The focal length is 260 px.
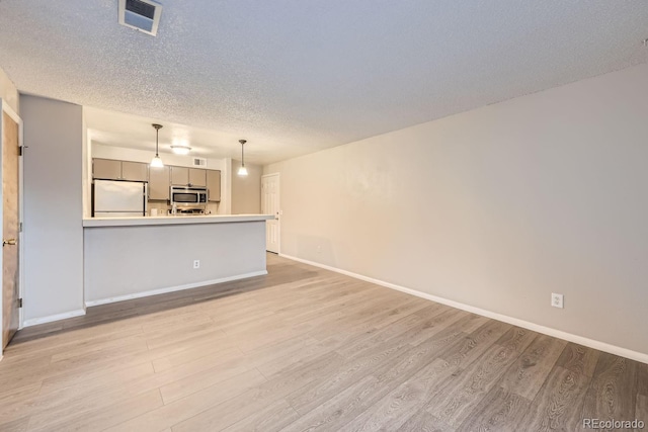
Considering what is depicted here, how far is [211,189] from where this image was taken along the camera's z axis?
620 centimetres

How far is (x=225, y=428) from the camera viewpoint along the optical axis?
146cm

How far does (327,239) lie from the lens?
5.10 meters

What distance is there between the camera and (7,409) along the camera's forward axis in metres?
1.57

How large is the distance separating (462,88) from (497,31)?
823mm

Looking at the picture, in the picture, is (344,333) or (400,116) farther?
(400,116)

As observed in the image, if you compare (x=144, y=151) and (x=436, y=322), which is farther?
(x=144, y=151)

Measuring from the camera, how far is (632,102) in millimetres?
2127

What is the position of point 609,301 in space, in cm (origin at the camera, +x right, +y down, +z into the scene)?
(243, 73, 226)

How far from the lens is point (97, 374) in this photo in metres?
1.91

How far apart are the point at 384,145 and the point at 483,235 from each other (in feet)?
6.12

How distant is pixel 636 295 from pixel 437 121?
246 cm

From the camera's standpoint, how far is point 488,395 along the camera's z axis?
1.74 meters

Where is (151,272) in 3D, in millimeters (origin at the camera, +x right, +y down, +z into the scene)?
(-2358, 774, 3619)

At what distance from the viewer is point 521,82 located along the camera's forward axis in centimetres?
239

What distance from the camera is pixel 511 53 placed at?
6.38 feet

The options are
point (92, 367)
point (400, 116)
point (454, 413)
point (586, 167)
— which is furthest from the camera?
point (400, 116)

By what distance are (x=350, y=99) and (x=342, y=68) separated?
2.06 ft

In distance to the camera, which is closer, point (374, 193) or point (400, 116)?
point (400, 116)

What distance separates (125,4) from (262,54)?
820 millimetres

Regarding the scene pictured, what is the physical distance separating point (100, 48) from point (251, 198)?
204 inches

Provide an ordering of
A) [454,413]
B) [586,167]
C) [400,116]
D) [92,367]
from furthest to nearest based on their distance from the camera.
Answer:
[400,116] → [586,167] → [92,367] → [454,413]

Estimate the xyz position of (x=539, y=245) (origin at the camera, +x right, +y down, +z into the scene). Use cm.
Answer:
(212, 29, 261)
